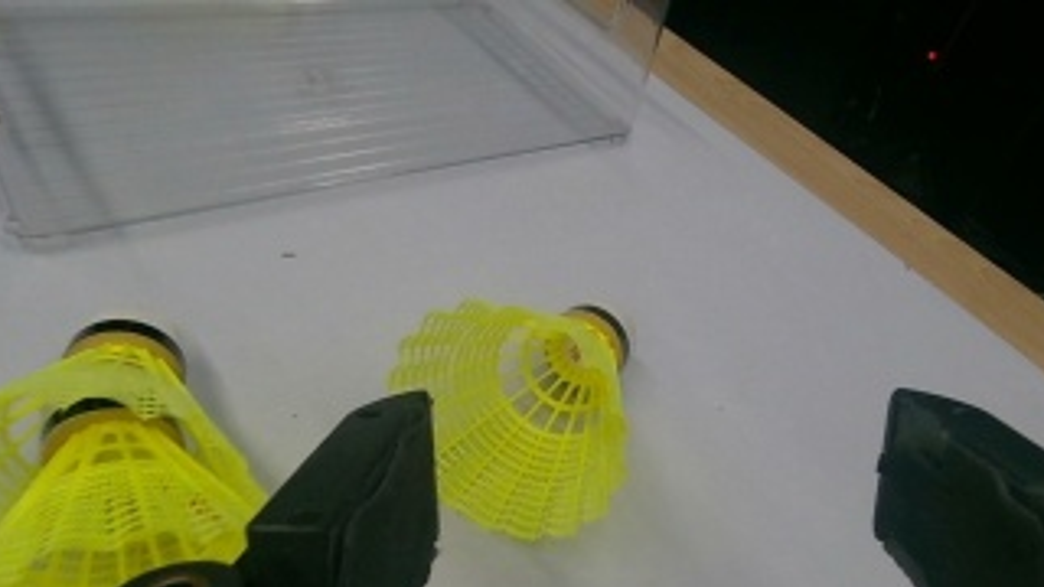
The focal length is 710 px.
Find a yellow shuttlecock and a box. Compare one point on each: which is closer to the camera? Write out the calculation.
Yellow shuttlecock: pixel (513, 366), depth ≈ 21.5 cm
Box: pixel (141, 109), depth ≈ 27.3 cm
Depths: 21.5 < 27.3
Answer: yellow shuttlecock
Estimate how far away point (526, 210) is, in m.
0.29
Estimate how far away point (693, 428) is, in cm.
23.4
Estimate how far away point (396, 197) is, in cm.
27.6
